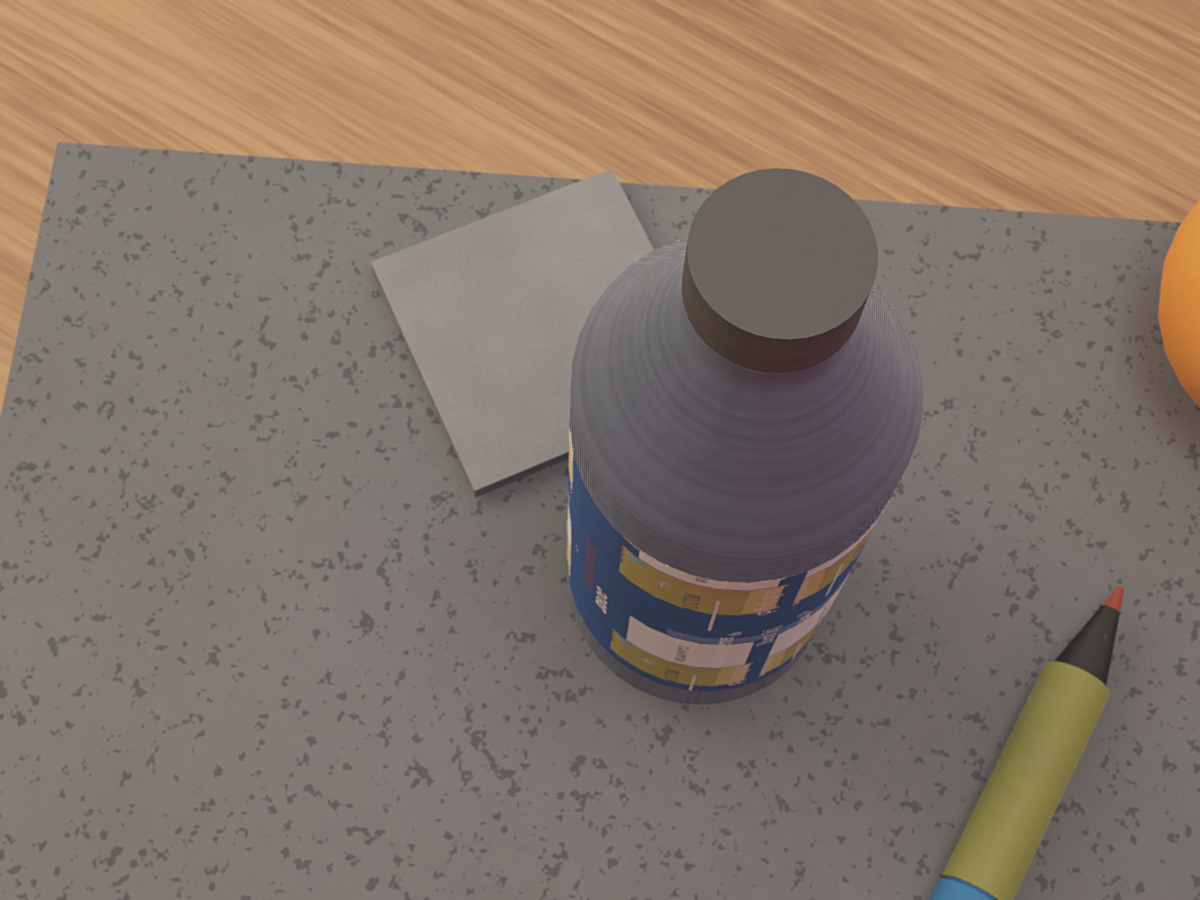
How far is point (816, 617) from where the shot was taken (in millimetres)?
379

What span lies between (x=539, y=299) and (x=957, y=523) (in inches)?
4.86

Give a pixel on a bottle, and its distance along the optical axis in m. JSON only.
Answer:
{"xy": [734, 438], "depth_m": 0.291}

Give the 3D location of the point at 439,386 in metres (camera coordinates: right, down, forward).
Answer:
(-0.042, -0.016, 0.446)

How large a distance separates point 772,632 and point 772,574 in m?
0.047

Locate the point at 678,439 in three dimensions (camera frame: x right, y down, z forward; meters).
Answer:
(0.014, -0.002, 0.296)

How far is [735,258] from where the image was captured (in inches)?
10.58

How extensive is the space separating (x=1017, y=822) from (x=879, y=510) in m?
0.116

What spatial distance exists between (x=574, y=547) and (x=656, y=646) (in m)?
0.028

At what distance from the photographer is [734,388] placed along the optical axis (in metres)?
0.285

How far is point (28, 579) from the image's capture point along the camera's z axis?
430 mm

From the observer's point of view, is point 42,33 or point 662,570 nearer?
point 662,570

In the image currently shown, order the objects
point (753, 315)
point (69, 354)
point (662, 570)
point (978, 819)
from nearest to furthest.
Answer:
point (753, 315), point (662, 570), point (978, 819), point (69, 354)

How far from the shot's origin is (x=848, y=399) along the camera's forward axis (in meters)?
0.293

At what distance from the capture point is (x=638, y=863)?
409mm

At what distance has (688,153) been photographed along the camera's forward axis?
0.479 m

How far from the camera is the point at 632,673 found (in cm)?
41.3

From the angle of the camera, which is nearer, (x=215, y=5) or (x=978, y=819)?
(x=978, y=819)
